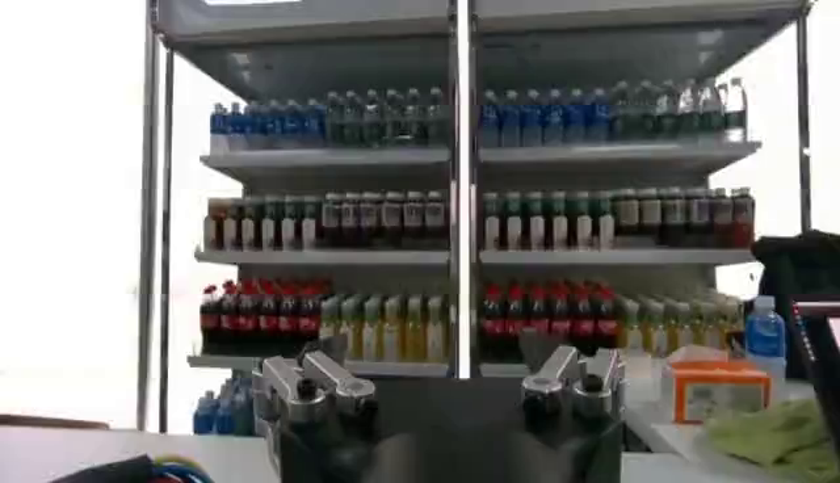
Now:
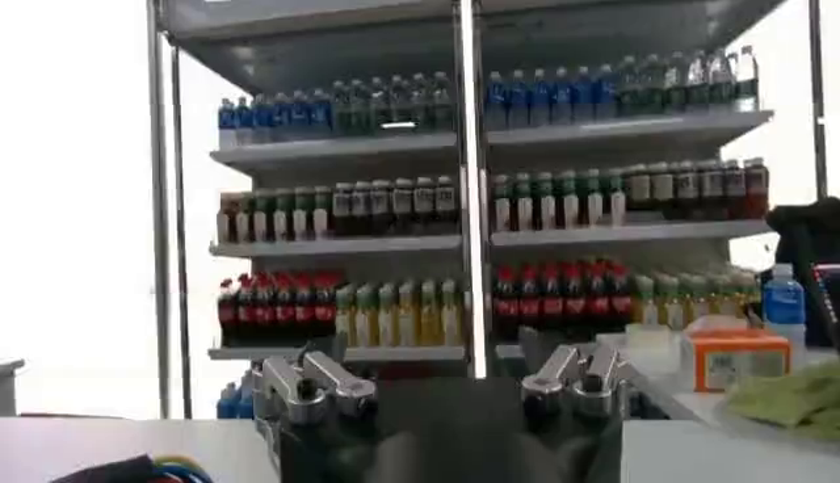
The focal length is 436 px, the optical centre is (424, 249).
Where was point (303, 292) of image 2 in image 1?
[288, 301]
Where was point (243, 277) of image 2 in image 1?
[228, 284]
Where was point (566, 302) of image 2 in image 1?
[552, 323]
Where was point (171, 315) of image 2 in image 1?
[153, 317]
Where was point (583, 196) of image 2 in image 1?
[572, 217]
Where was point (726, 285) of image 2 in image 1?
[710, 313]
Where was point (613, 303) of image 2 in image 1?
[599, 327]
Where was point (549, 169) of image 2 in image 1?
[539, 189]
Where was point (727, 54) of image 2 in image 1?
[717, 85]
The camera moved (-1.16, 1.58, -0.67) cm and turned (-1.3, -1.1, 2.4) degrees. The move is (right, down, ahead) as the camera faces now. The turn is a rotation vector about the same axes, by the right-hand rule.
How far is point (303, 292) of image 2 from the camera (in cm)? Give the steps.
Same point in image 1: (288, 301)
Lens distortion: small
With the camera's turn undone = (288, 301) rotated by (1.3, 1.1, -2.4) degrees = (300, 296)
Shift in y = 296 − 292 = 4 px, too small to triangulate
Depth by eye ≈ 149.3 cm
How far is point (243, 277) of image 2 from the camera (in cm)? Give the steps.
Same point in image 1: (228, 284)
Lens distortion: small
With the camera's turn undone = (228, 284) rotated by (1.3, 1.1, -2.4) degrees = (240, 282)
Shift in y = 282 − 277 = 5 px, too small to triangulate
Depth by eye ≈ 161.2 cm
